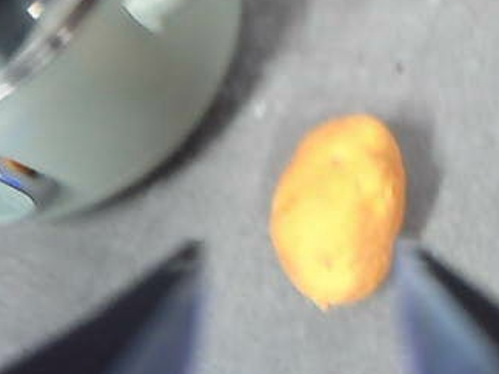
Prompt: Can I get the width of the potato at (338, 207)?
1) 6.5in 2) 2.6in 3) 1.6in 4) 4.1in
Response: 2) 2.6in

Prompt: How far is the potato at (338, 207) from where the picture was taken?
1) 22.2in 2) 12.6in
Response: 2) 12.6in

